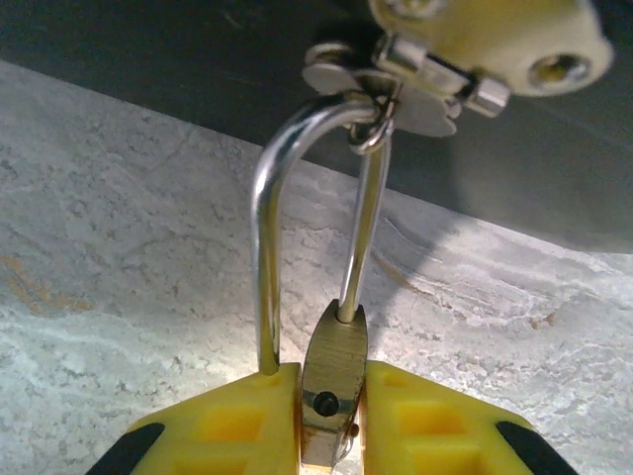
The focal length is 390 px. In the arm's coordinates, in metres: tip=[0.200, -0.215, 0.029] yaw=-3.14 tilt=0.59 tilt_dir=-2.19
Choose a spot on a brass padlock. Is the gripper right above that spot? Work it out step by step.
Brass padlock: pixel (334, 361)
Where the gripper would land: (322, 381)
Offset right in the picture ≈ -0.002 m
Offset up in the picture ≈ 0.008 m
Picture right, in the arm's axes = (cos(yaw), sin(yaw)) = (cos(-3.14), sin(-3.14)) = (-1.000, -0.002)
Picture up, in the arm's axes = (-sin(yaw), cos(yaw)) = (0.002, -1.000)
Move = offset right * picture right + offset up * picture up = -0.002 * (-1.000, -0.002) + 0.008 * (0.002, -1.000) = (0.002, -0.008) m
Goal = tip + move = (0.200, -0.215) + (0.002, -0.008) = (0.202, -0.223) m
Length of the move = sqrt(0.002^2 + (-0.008)^2) = 0.008 m
Lined up (within 0.02 m)? 0.008 < 0.02, so yes
